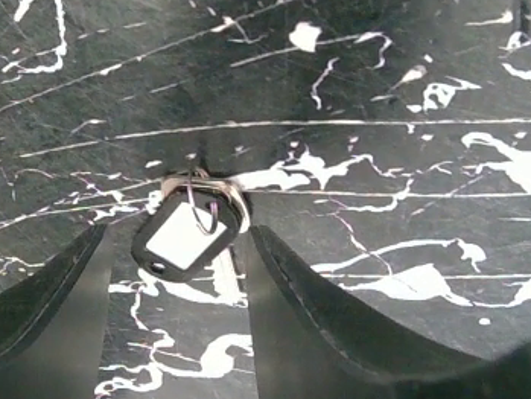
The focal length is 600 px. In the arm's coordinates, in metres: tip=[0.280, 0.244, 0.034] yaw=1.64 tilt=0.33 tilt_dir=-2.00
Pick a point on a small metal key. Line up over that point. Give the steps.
Small metal key: at (201, 215)
Spot straight below the gripper: (194, 196)
Error right in the picture ≈ 0.002 m
Error up in the picture ≈ -0.006 m
Picture right, in the arm's axes = (cos(yaw), sin(yaw)) = (cos(1.64), sin(1.64)) = (-0.069, 0.998)
Picture up, in the arm's axes = (-sin(yaw), cos(yaw)) = (-0.998, -0.069)
Move = error right × picture right + error up × picture up = 0.002 × (-0.069, 0.998) + (-0.006) × (-0.998, -0.069) = (0.006, 0.002) m
Target = tip + move = (0.280, 0.244) + (0.006, 0.002) = (0.286, 0.246) m
Distance to move = √(0.006² + 0.002²) = 0.006 m
Lined up before the move (within 0.02 m)? 0.006 < 0.02, so yes
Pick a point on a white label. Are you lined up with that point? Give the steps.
White label: at (177, 241)
Spot straight below the gripper: (194, 196)
Error right in the picture ≈ -0.005 m
Error up in the picture ≈ -0.020 m
Picture right, in the arm's axes = (cos(yaw), sin(yaw)) = (cos(1.64), sin(1.64)) = (-0.069, 0.998)
Picture up, in the arm's axes = (-sin(yaw), cos(yaw)) = (-0.998, -0.069)
Move = error right × picture right + error up × picture up = -0.005 × (-0.069, 0.998) + (-0.020) × (-0.998, -0.069) = (0.020, -0.004) m
Target = tip + move = (0.280, 0.244) + (0.020, -0.004) = (0.300, 0.240) m
Distance to move = √(0.020² + (-0.004)²) = 0.02040 m
Lined up (within 0.02 m)? 0.02040 ≥ 0.02, so no
